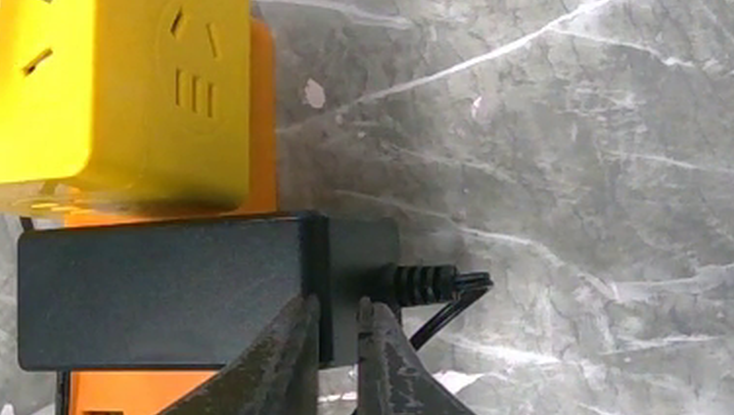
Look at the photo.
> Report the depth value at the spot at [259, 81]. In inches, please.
9.0 in
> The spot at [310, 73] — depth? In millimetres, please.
241 mm
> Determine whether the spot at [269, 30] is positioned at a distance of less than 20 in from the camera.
yes
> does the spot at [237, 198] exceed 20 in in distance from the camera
no
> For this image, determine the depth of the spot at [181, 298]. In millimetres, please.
164 mm
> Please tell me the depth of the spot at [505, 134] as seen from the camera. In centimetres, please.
22.1 cm
